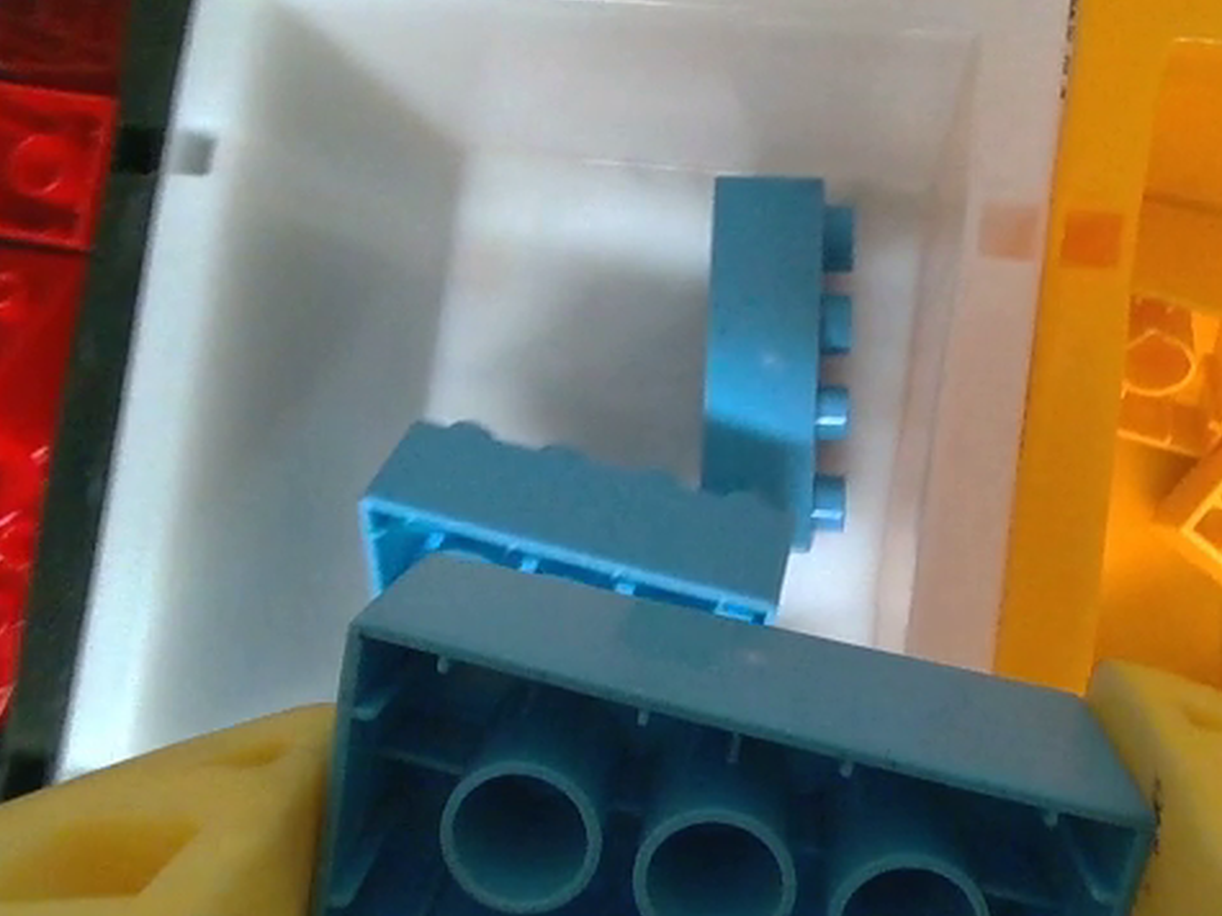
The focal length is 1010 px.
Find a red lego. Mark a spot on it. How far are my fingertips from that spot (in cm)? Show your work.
Where the fingertips would meet: pixel (707, 739), depth ≈ 9.3 cm
Red lego: pixel (32, 171), depth ≈ 20.7 cm
Forward = object depth - fingertip depth = 20.7 - 9.3 = 11.4 cm
Right of the fingertips ≈ -13.9 cm
Down from the fingertips ≈ -7.4 cm
Total distance = √(forward² + right² + down²) = √(11.4² + (-13.9)² + (-7.4)²) = 19.4 cm
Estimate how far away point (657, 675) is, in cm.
7.8
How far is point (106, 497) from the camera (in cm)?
13.8
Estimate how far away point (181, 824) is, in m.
0.070
